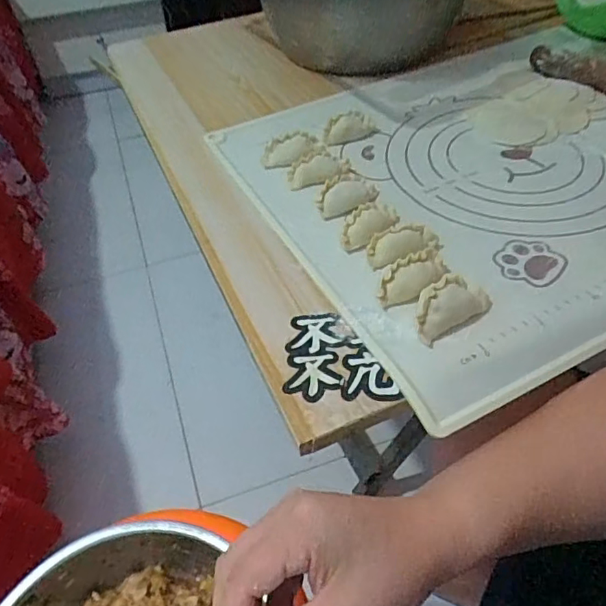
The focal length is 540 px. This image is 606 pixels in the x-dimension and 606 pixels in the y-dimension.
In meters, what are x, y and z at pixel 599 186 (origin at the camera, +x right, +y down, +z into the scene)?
(0.256, -0.101, 0.462)

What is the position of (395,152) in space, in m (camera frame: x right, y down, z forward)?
(0.092, -0.149, 0.529)

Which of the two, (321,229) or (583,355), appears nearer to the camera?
(583,355)

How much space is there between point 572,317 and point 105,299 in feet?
3.399

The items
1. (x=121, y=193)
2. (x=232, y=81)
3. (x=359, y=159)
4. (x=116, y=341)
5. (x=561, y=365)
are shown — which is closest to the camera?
(x=561, y=365)

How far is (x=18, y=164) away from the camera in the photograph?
1.160 m

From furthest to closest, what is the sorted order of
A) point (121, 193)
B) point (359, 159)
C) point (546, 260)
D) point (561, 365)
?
point (121, 193) > point (359, 159) > point (546, 260) > point (561, 365)

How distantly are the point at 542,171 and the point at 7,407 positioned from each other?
0.756 meters

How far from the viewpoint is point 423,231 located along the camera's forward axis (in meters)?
0.413

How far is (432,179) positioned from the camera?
0.485 meters

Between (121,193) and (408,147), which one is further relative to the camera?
(121,193)

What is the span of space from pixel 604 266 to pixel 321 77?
39.3cm

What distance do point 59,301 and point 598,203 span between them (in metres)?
0.965

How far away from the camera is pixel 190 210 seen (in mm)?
478

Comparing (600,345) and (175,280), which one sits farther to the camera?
(175,280)

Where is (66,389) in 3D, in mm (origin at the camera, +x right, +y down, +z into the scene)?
(-414, 151, 935)

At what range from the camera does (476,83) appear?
60.6 centimetres

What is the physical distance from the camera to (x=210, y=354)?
1000mm

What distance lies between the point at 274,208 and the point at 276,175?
0.149 feet

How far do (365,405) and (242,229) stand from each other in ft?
0.659

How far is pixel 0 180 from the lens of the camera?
1082 mm

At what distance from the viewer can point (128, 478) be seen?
890 mm

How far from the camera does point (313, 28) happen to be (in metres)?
0.598
